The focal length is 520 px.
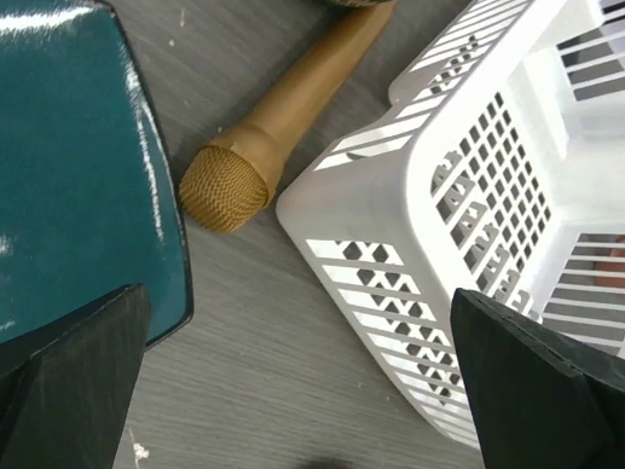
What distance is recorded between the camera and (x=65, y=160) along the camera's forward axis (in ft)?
0.800

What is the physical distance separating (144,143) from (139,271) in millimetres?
65

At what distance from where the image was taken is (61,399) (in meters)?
0.095

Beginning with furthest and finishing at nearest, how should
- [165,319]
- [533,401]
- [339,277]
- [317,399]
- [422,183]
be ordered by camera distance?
[317,399], [339,277], [165,319], [422,183], [533,401]

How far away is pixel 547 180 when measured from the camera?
545mm

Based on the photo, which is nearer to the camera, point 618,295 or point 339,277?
point 339,277

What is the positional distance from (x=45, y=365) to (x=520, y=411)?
8.7 cm

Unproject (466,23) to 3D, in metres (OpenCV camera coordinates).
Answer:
(0.119, -0.164, 0.404)

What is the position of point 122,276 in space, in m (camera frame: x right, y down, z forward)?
(-0.095, 0.021, 0.259)

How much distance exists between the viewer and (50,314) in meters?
0.241

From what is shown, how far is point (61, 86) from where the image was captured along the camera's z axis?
24.2 cm

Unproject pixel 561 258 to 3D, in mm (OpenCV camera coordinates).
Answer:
(255, 24, 536)

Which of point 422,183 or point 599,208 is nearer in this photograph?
point 422,183

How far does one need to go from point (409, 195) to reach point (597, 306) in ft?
1.162

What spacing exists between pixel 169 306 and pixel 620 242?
457 mm

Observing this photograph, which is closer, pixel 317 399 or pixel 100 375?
pixel 100 375

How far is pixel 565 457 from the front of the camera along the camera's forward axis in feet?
0.277

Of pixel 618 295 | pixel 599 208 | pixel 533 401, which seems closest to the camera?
pixel 533 401

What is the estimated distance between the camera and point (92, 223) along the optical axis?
0.251 meters

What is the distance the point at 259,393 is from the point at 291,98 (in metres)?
0.185

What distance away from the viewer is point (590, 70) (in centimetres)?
54.1

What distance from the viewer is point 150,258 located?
0.870 feet

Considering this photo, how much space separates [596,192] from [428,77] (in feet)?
0.911
